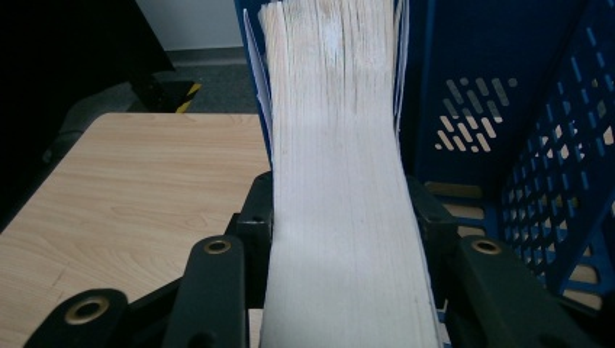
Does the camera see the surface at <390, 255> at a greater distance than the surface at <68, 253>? nope
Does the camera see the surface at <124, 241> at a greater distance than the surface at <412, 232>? yep
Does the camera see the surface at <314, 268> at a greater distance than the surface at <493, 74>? nope
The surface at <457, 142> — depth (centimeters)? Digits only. 29.0
